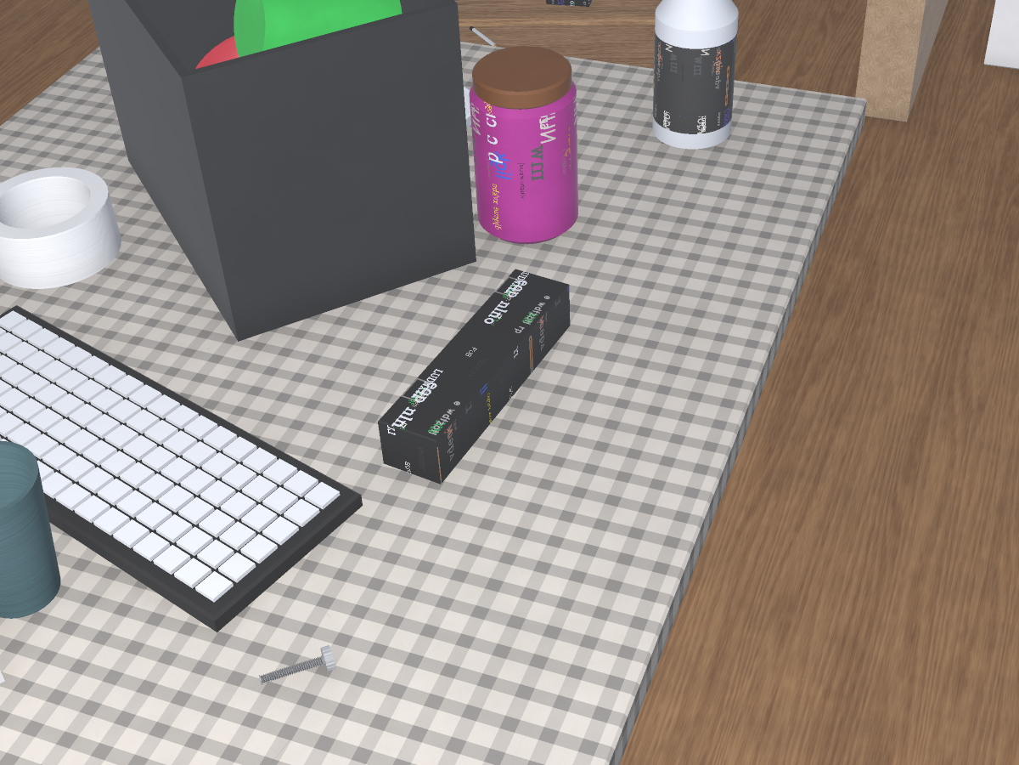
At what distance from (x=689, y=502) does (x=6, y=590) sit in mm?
425

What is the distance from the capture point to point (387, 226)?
107.3cm

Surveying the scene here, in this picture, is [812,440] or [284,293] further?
[812,440]

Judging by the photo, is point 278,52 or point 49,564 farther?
point 278,52

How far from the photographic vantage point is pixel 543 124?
107.4 centimetres

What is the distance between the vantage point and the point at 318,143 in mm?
1003

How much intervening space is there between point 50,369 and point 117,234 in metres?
0.179

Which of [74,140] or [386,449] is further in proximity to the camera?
[74,140]

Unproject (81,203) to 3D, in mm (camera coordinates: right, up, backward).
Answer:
(-356, 148, -1182)

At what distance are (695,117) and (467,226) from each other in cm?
25.1

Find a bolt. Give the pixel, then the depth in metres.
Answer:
(306, 665), 0.822 metres

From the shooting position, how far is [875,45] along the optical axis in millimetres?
2735

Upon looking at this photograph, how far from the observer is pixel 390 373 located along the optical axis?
1.032 metres

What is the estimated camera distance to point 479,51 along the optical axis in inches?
55.31

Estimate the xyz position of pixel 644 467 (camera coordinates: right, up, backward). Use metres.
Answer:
(0.089, -0.056, -0.946)

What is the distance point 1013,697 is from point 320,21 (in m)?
1.253

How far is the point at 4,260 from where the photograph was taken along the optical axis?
1.122 metres

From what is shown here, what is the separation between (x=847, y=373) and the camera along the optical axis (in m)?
2.246
